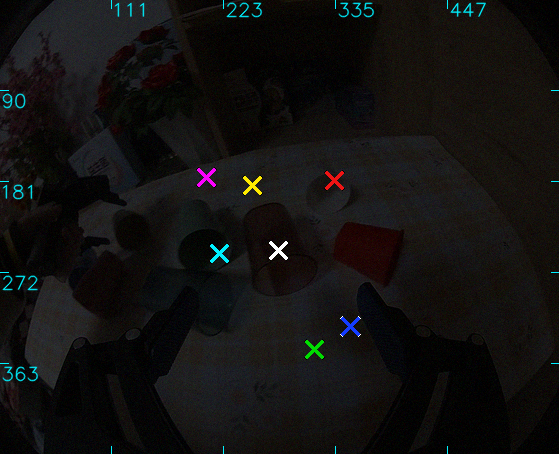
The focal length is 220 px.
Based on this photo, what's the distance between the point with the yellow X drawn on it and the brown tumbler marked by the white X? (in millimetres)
226 mm.

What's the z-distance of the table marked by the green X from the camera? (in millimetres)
192 mm.

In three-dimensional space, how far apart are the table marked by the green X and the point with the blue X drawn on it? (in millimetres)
43 mm.

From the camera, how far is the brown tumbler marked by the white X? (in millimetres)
204 mm.

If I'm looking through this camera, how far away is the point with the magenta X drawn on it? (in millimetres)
460 mm.

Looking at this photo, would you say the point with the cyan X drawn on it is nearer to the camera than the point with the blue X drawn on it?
No.

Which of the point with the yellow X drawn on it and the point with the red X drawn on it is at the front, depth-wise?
The point with the red X drawn on it.

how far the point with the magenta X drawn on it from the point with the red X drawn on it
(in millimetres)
299 mm.

